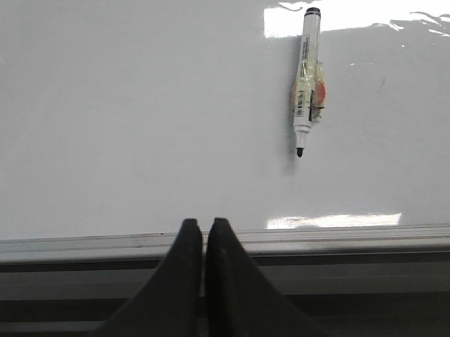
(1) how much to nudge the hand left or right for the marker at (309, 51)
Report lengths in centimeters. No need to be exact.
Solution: 10 cm to the right.
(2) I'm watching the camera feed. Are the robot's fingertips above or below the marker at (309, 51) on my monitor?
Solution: Below.
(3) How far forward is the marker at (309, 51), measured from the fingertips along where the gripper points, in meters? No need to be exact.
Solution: 0.25 m.
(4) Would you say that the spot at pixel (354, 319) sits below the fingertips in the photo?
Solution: Yes.
